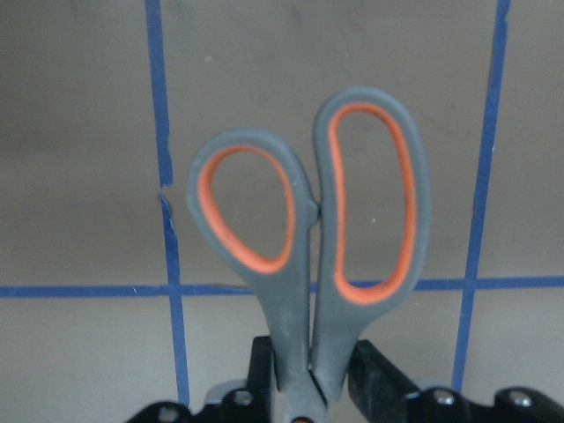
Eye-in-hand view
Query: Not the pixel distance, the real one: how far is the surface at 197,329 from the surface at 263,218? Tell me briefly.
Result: That's roughly 109 millimetres.
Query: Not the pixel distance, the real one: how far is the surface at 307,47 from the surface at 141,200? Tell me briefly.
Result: That's roughly 164 millimetres.
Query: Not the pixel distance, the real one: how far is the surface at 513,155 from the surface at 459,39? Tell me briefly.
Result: That's roughly 95 millimetres.
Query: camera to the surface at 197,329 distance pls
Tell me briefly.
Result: It's 337 millimetres away.
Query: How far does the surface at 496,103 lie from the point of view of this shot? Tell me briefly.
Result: It's about 295 millimetres away.
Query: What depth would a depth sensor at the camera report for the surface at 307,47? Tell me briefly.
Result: 282 millimetres.
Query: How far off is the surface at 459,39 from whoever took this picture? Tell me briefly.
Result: Somewhere near 283 millimetres.
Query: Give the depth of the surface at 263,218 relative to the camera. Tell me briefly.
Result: Roughly 313 millimetres from the viewpoint.
